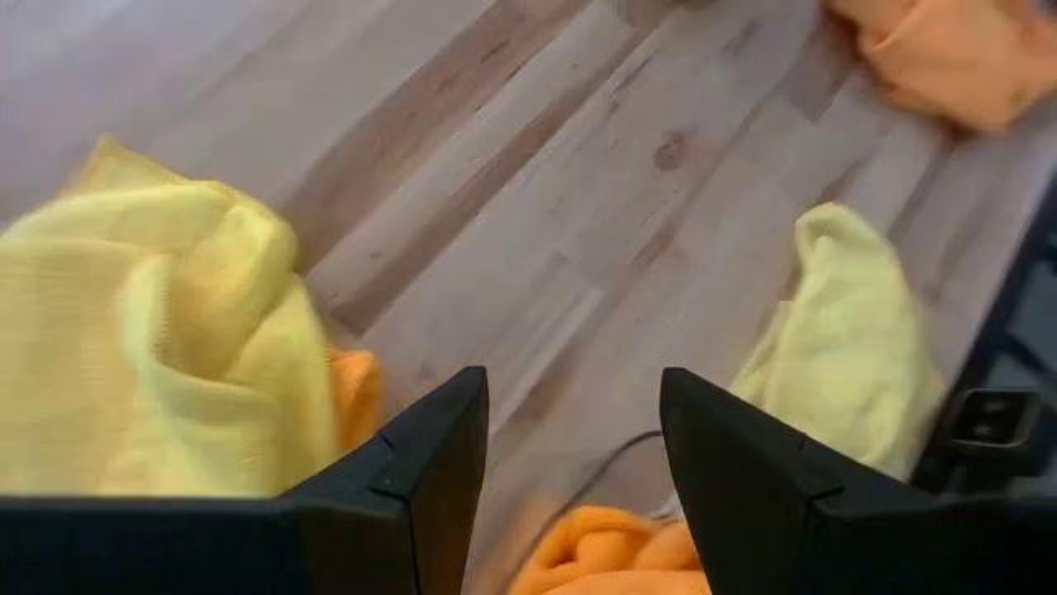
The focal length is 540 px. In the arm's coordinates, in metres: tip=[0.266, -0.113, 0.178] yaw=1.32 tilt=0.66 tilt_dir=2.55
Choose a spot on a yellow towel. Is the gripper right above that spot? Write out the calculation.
Yellow towel: at (170, 394)
Going straight down, the gripper lands at: (462, 429)
Error right in the image ≈ -0.112 m
Error up in the image ≈ 0.007 m
Image right, in the arm's axes = (cos(yaw), sin(yaw)) = (cos(1.32), sin(1.32)) = (0.248, 0.969)
Image up, in the arm's axes = (-sin(yaw), cos(yaw)) = (-0.969, 0.248)
Move = error right × image right + error up × image up = -0.112 × (0.248, 0.969) + 0.007 × (-0.969, 0.248) = (-0.035, -0.107) m
New position = tip + move = (0.266, -0.113) + (-0.035, -0.107) = (0.231, -0.220) m
Length of the move = √((-0.035)² + (-0.107)²) = 0.113 m
Lined up (within 0.02 m)? 0.113 ≥ 0.02, so no
